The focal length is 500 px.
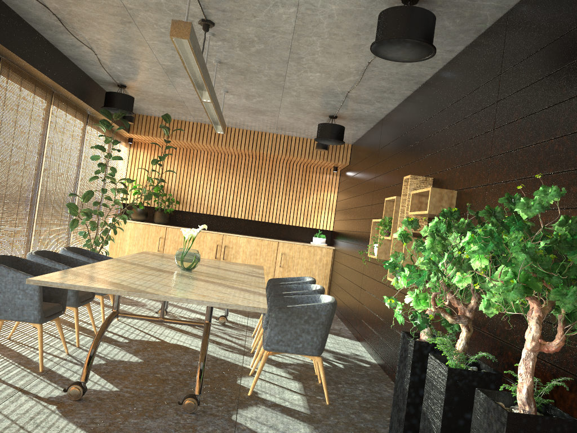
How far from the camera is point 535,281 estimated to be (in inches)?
89.2

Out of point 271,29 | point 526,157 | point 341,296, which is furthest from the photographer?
point 341,296

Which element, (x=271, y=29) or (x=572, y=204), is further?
(x=271, y=29)

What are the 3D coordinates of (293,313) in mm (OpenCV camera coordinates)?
(49, 890, 4574)

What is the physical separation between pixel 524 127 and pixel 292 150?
7276 millimetres

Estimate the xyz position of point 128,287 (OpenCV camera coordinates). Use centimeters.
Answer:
(-126, 56, 394)

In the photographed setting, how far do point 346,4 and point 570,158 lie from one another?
7.46ft

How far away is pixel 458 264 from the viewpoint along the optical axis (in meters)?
2.30

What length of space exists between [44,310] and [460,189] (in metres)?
3.94

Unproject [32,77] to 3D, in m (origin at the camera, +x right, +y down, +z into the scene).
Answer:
(-3.33, -1.80, 6.49)

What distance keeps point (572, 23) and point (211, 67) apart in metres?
4.48

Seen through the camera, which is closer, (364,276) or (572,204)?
(572,204)

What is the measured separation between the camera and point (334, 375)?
5.59 metres

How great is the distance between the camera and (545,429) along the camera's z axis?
220cm

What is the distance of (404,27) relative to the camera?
3.74 metres

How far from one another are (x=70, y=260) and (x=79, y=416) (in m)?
2.70

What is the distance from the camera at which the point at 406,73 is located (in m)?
5.71

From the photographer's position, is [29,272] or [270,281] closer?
[29,272]

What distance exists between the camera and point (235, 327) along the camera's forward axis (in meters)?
7.37

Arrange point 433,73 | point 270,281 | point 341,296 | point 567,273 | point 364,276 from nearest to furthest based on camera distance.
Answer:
point 567,273 < point 433,73 < point 270,281 < point 364,276 < point 341,296

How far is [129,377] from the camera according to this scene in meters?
4.62

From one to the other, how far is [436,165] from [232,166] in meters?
7.05

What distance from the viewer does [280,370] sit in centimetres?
548
